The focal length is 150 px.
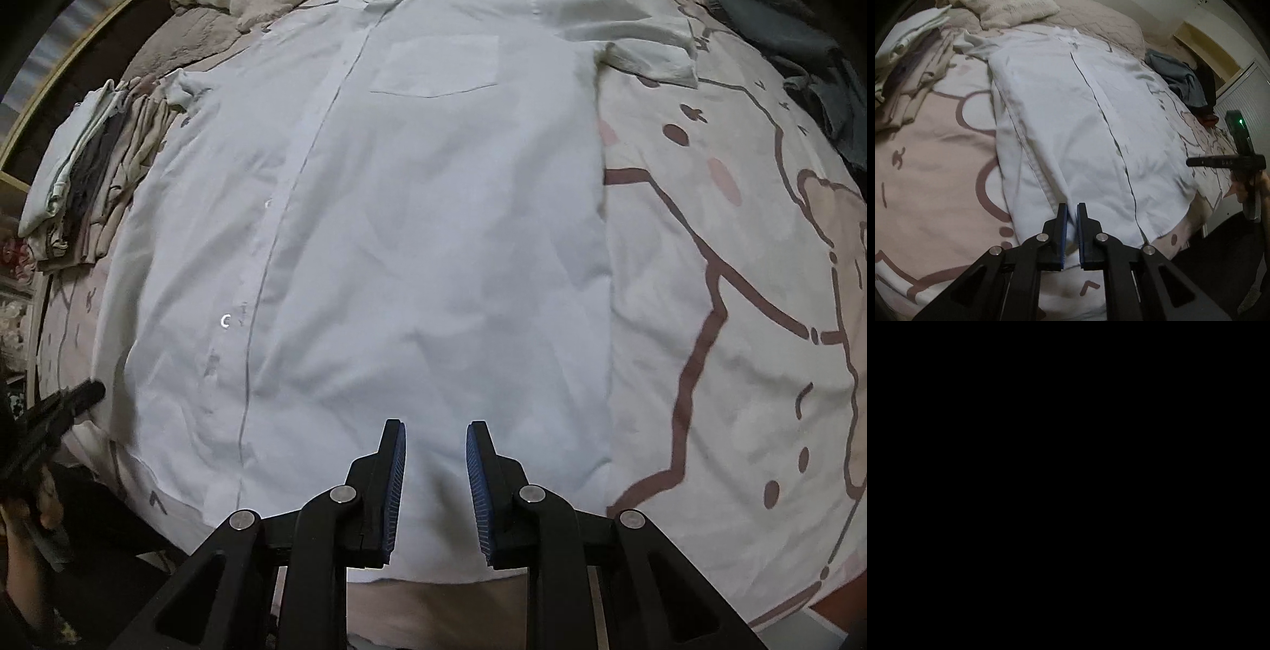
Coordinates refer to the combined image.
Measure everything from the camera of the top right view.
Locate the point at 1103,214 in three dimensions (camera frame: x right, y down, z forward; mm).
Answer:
(42, 60, 187)

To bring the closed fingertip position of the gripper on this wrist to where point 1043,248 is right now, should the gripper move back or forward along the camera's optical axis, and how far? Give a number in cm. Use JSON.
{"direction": "back", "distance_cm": 5.6}

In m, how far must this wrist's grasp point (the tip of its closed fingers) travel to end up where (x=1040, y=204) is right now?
0.04

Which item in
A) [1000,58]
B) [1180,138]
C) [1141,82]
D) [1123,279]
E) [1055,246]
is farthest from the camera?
[1141,82]

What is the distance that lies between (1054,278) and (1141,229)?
14.3 cm

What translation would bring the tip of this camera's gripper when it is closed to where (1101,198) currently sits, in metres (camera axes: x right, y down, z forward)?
(0.041, 0.004, 0.066)

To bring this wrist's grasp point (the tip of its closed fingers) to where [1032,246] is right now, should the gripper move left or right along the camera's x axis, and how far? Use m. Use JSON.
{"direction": "left", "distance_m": 0.021}

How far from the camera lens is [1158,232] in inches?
8.12

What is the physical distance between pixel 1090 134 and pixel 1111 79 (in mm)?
247

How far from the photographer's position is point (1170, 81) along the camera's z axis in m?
0.60

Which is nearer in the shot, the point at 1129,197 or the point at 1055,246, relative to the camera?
the point at 1055,246

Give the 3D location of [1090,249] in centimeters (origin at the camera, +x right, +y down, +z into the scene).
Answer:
(1.1, 4.5, 7.5)

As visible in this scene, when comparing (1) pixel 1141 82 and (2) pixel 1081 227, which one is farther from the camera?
(1) pixel 1141 82

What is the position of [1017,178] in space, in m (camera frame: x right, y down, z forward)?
(-0.058, 0.010, 0.159)

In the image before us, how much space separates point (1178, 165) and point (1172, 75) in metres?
0.64

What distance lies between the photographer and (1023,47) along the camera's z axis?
31.3 centimetres

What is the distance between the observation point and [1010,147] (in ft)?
0.55

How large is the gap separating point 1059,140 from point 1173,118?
444mm

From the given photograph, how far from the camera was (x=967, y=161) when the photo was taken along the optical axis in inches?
5.93

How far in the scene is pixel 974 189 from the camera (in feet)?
0.47

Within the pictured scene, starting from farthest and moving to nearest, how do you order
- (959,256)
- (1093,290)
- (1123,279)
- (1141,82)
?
1. (1141,82)
2. (1093,290)
3. (959,256)
4. (1123,279)

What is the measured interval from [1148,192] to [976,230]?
0.832 ft

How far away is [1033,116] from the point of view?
0.22m

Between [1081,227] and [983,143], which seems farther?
[983,143]

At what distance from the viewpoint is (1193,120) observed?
544 mm

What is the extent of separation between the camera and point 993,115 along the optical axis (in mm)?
193

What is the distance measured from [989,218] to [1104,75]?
42.8 centimetres
